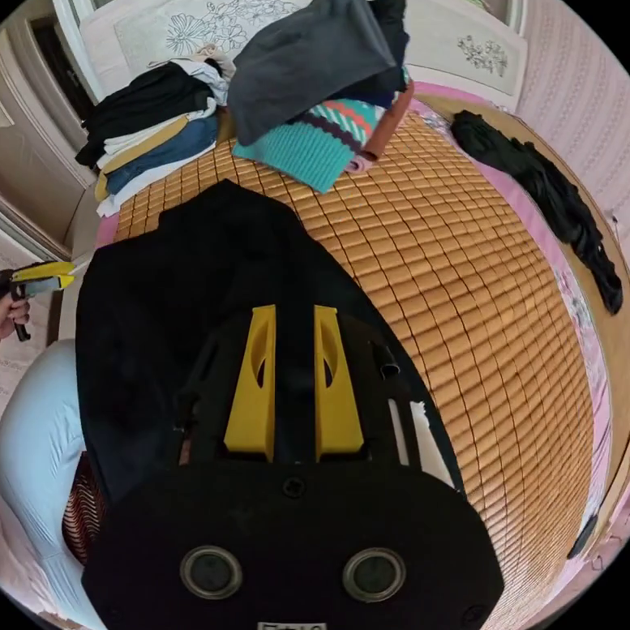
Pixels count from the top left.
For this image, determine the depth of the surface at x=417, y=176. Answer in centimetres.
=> 36.1
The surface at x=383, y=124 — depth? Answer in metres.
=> 0.302
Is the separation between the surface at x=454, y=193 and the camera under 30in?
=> yes
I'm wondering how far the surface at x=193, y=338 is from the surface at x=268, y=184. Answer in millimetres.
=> 279
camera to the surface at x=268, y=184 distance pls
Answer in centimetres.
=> 34.5
